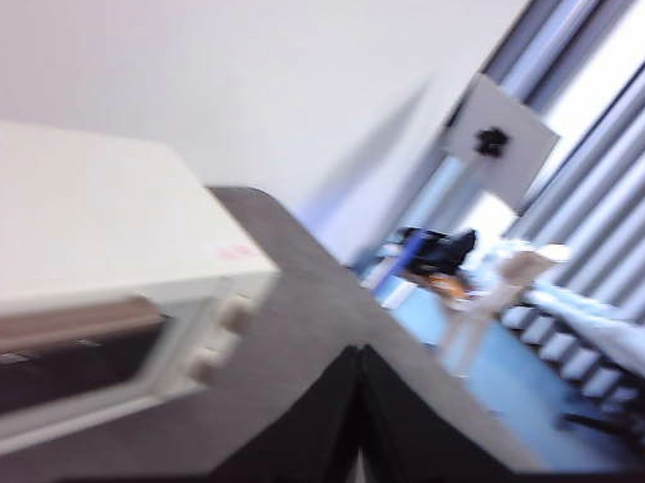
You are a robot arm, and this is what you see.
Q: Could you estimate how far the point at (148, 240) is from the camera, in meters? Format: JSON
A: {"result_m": 0.49}
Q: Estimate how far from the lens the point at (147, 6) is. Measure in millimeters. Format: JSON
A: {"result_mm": 744}
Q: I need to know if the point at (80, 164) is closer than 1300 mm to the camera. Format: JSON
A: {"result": true}
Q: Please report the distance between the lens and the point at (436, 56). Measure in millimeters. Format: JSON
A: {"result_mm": 1340}
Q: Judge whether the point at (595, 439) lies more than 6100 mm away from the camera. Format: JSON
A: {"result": false}
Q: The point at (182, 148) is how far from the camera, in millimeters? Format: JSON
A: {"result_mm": 958}
